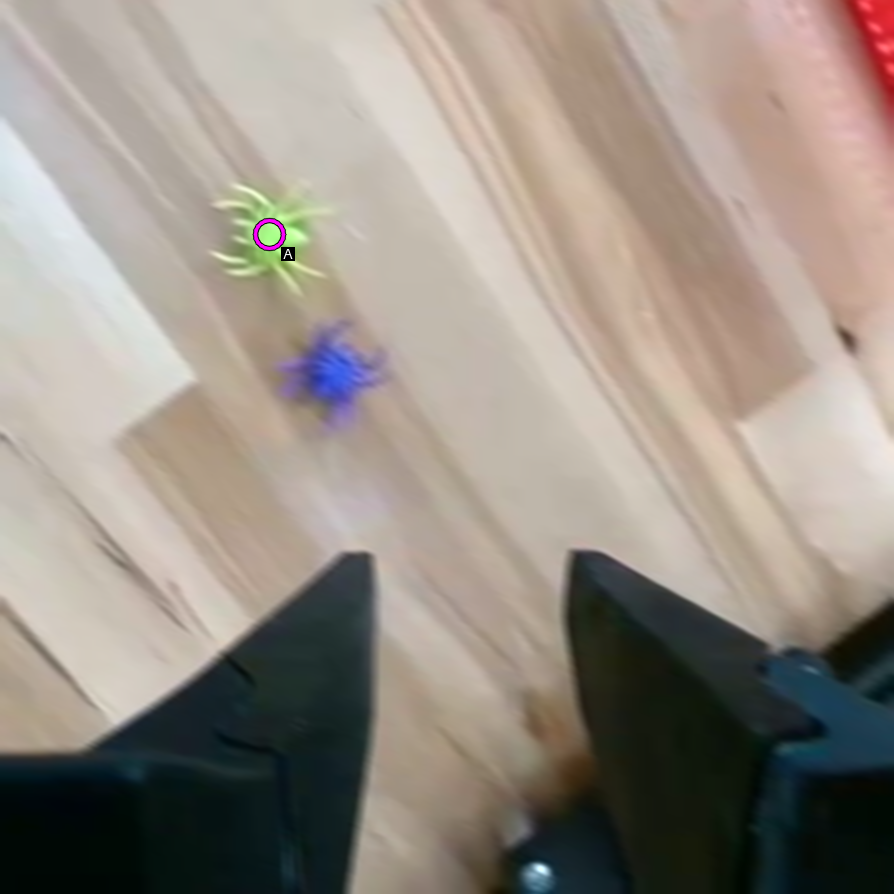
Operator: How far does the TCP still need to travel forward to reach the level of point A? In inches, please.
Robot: About 5.8 inches
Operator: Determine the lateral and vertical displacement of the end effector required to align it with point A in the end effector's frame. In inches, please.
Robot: 2.0 inches left, 1.2 inches up
